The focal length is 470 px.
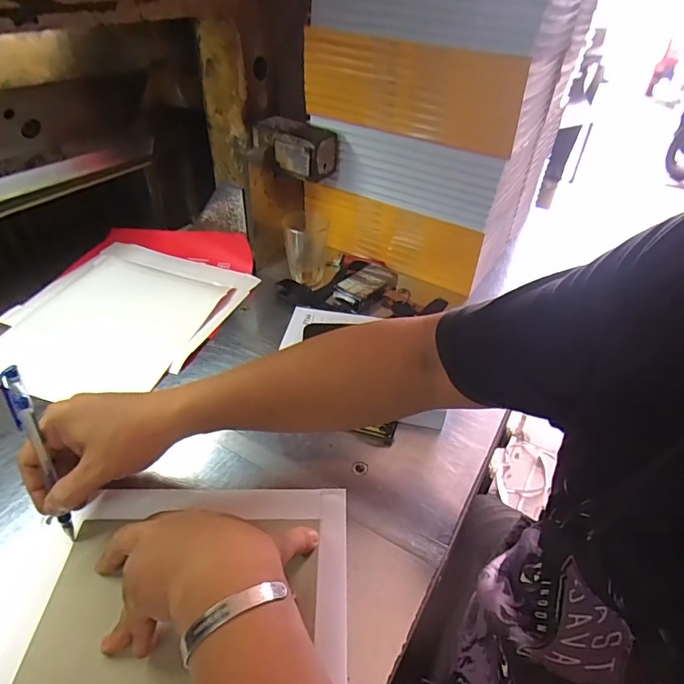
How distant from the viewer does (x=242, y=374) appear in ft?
1.340

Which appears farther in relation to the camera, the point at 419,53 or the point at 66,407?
the point at 419,53

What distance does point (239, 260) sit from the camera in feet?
2.348

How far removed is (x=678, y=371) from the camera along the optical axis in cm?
20.8

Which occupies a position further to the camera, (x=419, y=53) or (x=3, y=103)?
(x=419, y=53)

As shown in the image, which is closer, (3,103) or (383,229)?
(3,103)

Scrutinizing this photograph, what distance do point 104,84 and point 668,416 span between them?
2.177 feet

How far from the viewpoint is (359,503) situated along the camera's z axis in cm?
45.2

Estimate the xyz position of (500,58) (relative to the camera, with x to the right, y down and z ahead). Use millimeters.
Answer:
(175, -311, 507)

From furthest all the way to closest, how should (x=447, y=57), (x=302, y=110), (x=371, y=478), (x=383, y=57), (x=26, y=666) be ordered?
(x=302, y=110) > (x=383, y=57) > (x=447, y=57) > (x=371, y=478) > (x=26, y=666)

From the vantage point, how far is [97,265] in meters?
0.710

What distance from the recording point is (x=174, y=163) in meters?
0.733

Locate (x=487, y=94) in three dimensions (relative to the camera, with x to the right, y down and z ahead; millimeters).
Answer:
(174, -294, 549)

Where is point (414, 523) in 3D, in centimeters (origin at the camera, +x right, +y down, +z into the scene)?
(6.9, 17.1, 43.6)

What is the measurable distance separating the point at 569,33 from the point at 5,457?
2.648 ft

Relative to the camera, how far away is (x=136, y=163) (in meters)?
0.715

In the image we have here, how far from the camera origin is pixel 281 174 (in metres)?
0.696

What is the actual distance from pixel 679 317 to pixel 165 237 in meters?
0.712

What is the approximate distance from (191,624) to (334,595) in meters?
0.158

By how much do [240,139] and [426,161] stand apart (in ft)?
0.868

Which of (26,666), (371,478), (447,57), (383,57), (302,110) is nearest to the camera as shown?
(26,666)

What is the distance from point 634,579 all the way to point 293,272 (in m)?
0.597

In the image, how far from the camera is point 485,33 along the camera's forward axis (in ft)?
1.642
